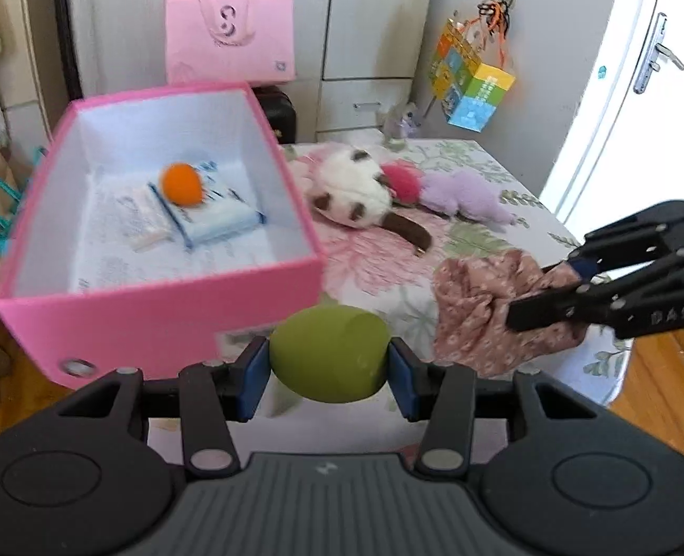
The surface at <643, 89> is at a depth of 63.9 cm.
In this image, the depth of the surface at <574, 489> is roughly 5.0 cm.
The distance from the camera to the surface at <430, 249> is 40.8 cm.
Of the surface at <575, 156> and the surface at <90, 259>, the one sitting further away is the surface at <575, 156>.
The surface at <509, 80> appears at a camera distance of 79.6 cm.
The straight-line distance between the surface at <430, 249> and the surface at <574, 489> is 36.8 cm.
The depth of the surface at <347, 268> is 37.3 cm.
